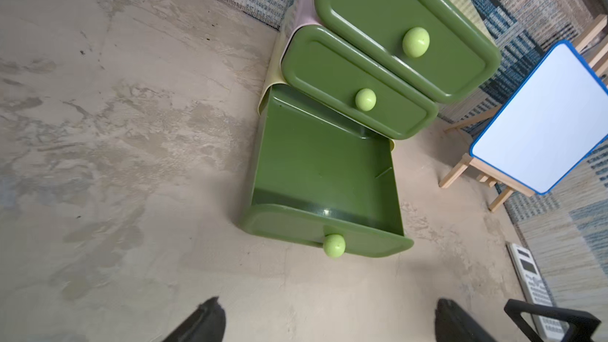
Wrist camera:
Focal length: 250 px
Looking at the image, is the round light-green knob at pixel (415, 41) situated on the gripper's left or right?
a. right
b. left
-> a
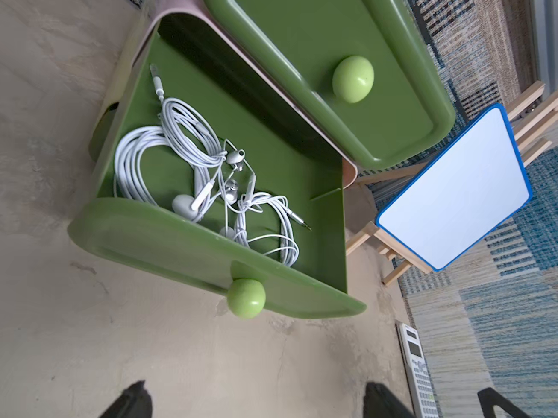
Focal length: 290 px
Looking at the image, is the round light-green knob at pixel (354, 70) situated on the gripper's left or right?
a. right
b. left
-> a
